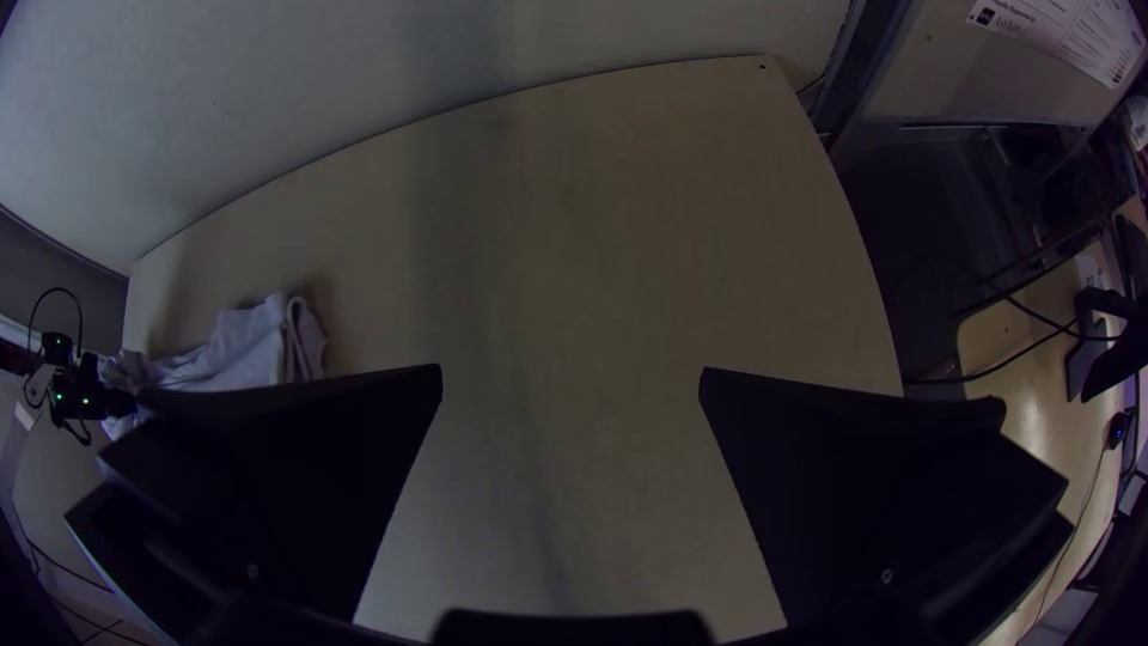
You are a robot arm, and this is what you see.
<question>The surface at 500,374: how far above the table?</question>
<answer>About 0.0 cm</answer>
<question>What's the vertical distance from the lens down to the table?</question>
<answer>About 31.3 cm</answer>
